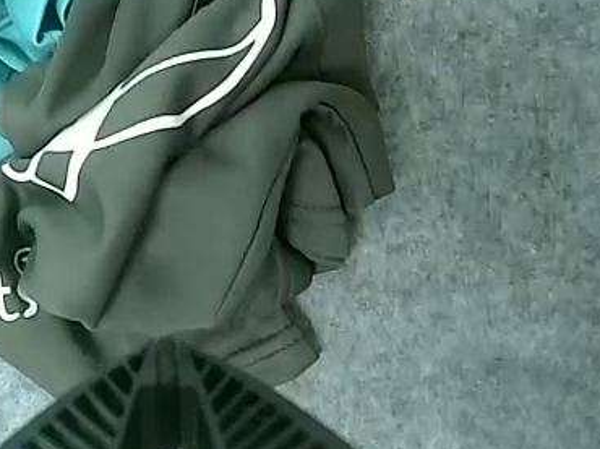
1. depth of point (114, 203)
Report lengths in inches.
7.6 in.
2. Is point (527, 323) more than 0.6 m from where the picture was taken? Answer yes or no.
No.
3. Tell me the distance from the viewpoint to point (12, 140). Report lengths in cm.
20.9 cm.
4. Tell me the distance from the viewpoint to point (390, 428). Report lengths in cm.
26.5 cm.
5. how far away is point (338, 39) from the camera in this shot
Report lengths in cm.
22.7 cm.
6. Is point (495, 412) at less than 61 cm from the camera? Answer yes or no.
Yes.
